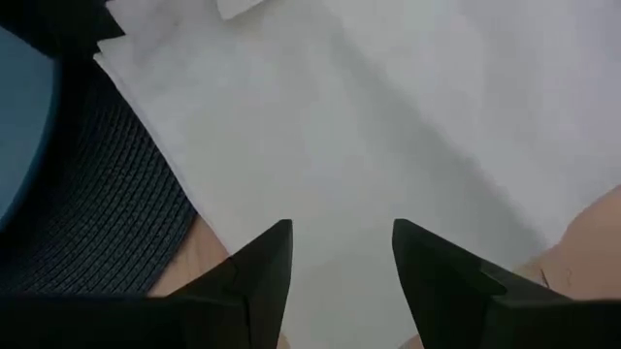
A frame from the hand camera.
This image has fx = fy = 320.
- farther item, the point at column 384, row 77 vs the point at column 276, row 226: The point at column 384, row 77
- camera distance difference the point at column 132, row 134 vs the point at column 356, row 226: 3.0 cm
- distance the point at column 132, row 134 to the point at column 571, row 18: 24.2 cm
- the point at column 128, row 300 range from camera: 3.5 cm
